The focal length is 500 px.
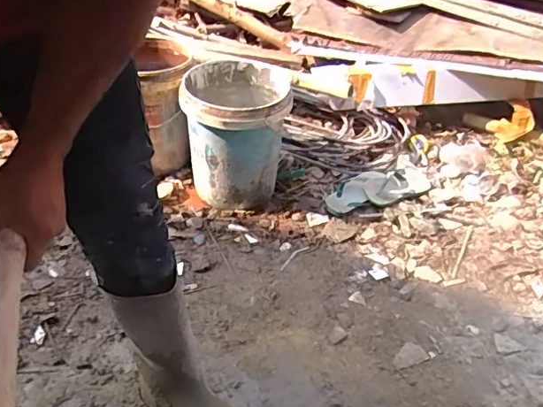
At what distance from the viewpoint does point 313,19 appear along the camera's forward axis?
2.14m

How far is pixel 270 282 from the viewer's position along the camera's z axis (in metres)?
1.28

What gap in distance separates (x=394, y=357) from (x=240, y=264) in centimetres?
45.1

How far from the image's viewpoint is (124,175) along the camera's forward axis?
66.5 cm

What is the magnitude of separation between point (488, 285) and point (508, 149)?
70.9cm

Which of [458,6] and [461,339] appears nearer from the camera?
[461,339]

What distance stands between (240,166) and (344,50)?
2.687ft

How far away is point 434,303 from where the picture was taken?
1.26 m

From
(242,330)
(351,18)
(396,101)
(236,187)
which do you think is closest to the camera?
(242,330)

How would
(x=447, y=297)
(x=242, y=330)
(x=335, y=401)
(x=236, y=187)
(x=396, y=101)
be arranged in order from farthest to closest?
(x=396, y=101) → (x=236, y=187) → (x=447, y=297) → (x=242, y=330) → (x=335, y=401)

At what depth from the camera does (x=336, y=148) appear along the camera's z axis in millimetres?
1689

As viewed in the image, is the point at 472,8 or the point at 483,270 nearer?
the point at 483,270

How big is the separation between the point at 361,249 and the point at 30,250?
3.319 ft

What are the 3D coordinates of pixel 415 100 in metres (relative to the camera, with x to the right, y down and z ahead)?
(0.514, -0.369, 1.767)

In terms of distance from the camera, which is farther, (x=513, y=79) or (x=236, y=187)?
(x=513, y=79)

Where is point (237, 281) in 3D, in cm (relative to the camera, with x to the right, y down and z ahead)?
(-8.7, 20.1, 128.5)

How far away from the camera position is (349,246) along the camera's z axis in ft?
4.59

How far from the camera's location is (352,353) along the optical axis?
1.13 m

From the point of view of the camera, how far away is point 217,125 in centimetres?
129.8

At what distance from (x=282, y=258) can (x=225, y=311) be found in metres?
0.23

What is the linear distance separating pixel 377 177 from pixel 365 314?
518mm

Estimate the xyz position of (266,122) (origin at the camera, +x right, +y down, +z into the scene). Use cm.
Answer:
(-1.3, -21.5, 131.8)

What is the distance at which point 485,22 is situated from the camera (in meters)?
1.90
